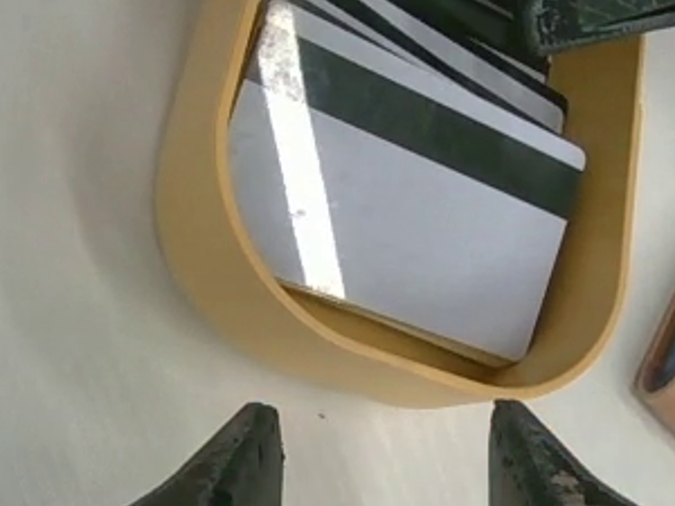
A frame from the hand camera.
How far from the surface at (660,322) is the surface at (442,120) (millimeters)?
About 110 mm

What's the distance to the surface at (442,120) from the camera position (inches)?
About 8 in

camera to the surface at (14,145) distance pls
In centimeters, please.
About 20 cm

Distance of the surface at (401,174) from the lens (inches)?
About 8 in

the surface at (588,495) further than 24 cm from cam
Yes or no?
No

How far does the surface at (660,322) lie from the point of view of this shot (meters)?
About 0.28 m

